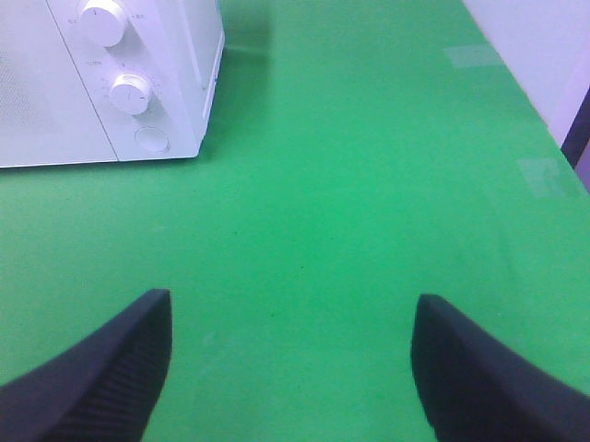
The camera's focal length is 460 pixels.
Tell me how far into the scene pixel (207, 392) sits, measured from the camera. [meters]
0.360 m
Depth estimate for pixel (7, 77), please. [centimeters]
43.8 cm
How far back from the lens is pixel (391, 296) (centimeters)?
40.4 cm
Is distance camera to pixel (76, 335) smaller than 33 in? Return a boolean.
True
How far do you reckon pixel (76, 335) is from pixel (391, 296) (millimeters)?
275 mm
